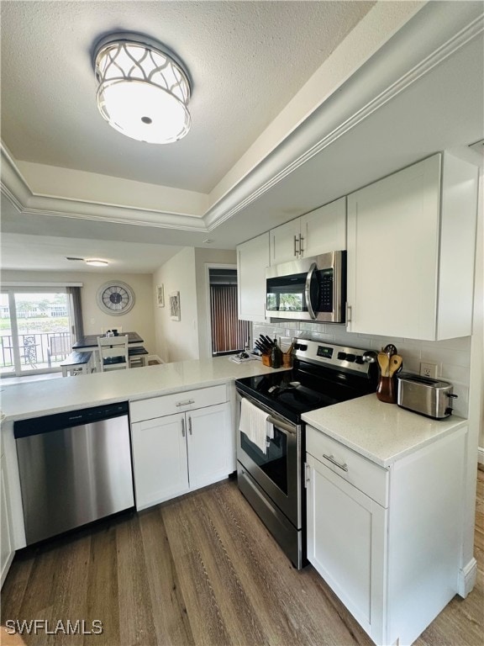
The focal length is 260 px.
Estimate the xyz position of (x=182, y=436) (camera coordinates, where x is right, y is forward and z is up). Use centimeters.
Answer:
(-45, 198, -87)

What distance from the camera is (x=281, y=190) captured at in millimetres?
1481

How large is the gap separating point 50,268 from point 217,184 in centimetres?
609

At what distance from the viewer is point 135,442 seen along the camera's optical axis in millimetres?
1826

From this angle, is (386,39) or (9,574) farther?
(9,574)

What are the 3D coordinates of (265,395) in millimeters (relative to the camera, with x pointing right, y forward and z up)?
(158, 1708, -481)

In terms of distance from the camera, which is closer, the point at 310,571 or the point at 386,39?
the point at 386,39

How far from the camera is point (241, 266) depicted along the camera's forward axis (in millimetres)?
2768

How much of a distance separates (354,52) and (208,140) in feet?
2.75

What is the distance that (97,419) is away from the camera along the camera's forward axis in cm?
170

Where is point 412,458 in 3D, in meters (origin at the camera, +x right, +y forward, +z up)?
(0.72, 1.09, -0.57)

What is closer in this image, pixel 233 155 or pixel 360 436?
pixel 360 436

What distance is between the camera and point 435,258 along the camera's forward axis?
3.78 feet

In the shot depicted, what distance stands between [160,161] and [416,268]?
65.5 inches

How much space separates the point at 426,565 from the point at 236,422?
1361 millimetres

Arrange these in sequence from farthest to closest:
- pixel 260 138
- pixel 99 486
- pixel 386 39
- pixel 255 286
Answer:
pixel 255 286, pixel 99 486, pixel 260 138, pixel 386 39

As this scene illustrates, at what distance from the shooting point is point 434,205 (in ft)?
3.72

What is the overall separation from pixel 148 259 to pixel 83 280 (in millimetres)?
2874

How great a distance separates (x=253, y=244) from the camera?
2.52m

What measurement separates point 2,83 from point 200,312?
9.84 ft

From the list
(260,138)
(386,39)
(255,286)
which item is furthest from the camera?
(255,286)

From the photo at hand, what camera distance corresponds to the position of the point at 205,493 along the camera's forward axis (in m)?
2.14

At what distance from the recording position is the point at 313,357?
2.15 m
